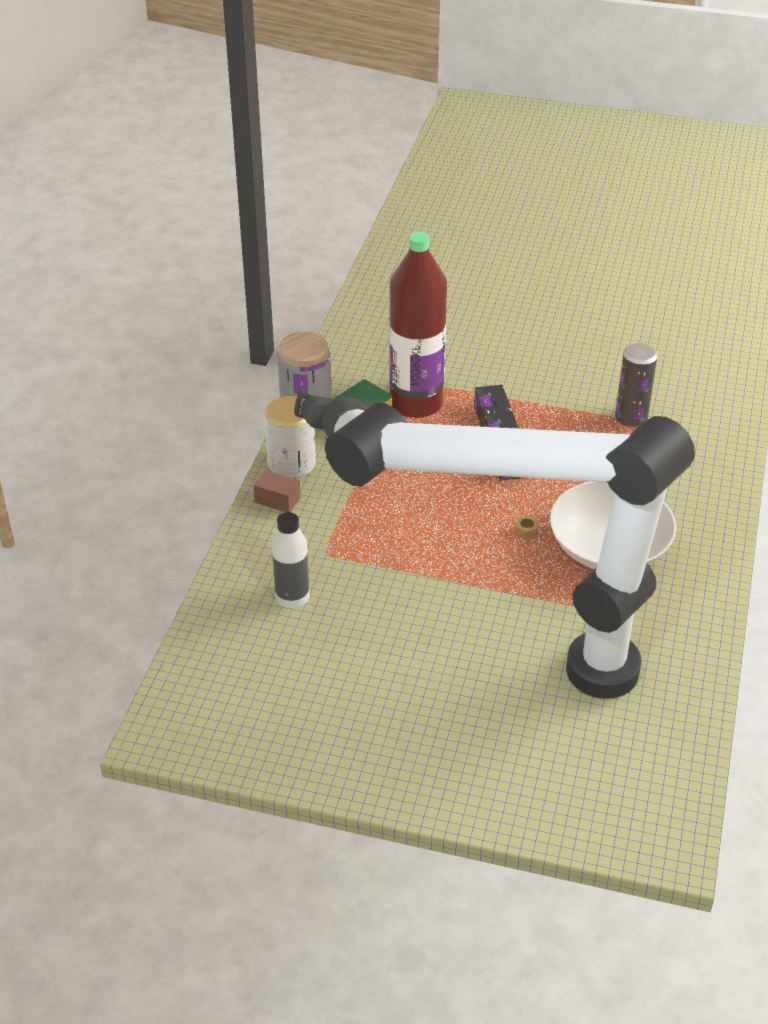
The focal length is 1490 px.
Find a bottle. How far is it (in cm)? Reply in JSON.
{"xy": [417, 331], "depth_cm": 228.5}
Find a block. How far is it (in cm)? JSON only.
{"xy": [277, 491], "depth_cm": 221.7}
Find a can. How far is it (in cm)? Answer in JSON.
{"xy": [635, 384], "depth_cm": 232.0}
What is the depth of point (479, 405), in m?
2.38
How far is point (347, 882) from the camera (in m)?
2.67
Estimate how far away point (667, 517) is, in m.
2.17
